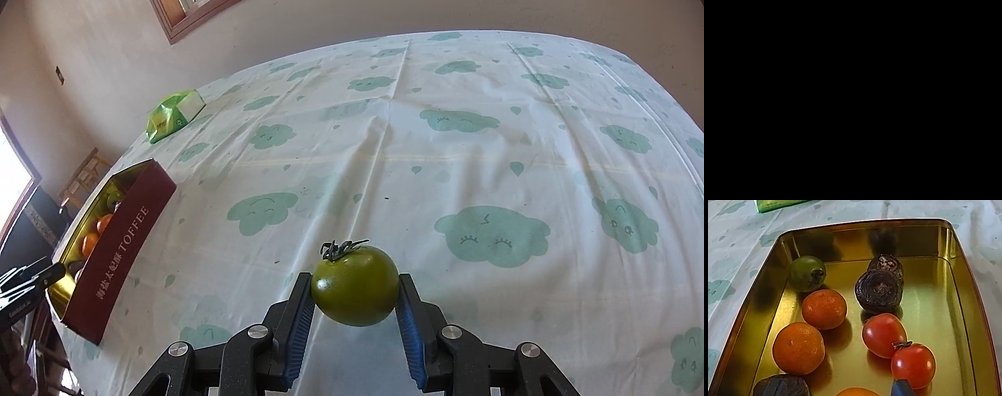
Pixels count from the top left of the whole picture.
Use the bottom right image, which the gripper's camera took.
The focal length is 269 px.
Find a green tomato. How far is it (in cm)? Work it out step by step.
Pixel: (808, 272)
Edges: (789, 274), (826, 274)
Apparent span = 826 − 789 = 37 px
True span ≈ 3.6 cm
Distance = focal length × true span / apparent span = 269 × 3.6 / 37 = 26.2 cm
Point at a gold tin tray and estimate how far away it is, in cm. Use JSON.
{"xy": [967, 291], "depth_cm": 19.4}
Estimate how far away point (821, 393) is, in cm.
19.7
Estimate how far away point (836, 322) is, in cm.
21.9
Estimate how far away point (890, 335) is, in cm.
18.9
